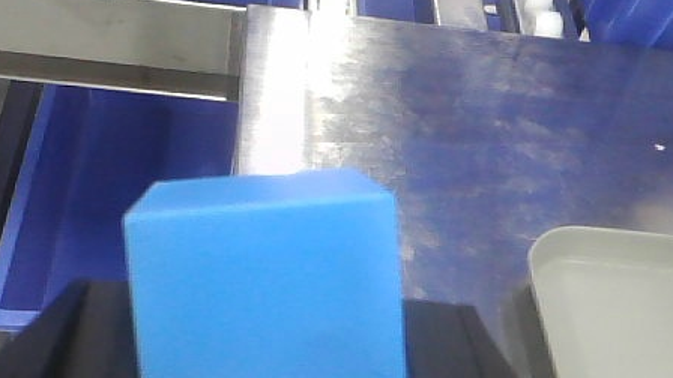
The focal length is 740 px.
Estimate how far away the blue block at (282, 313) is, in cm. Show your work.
Real size ≈ 3.4 cm
Opposite edges: (137, 328), (400, 301)
Size in pixels = √((400 - 137)² + (328 - 301)²) = 264 px
Depth = focal length · real size / size in pixels = 740 · 3.4 / 264 = 9.5 cm
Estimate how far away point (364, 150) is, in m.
0.42
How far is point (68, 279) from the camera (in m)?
0.97
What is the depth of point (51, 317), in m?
0.10
